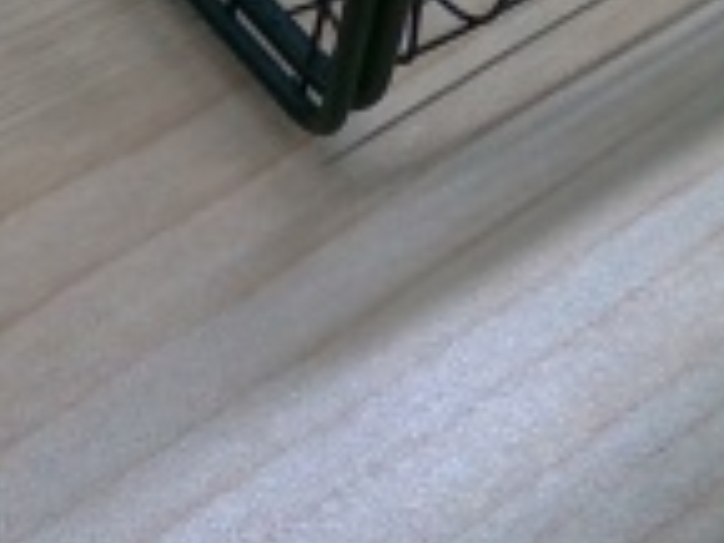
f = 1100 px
[INFO] depth at pixel x=32, y=439: 4 inches
[INFO] proximity winner pixel x=42, y=460 vs pixel x=369, y=153: pixel x=42, y=460
[INFO] lens-to-pixel x=369, y=500 distance: 4 inches
[INFO] viewer distance to pixel x=575, y=399: 4 inches
[INFO] pixel x=429, y=299 z distance from camera: 5 inches
[INFO] sensor-to-pixel x=460, y=339 distance: 4 inches
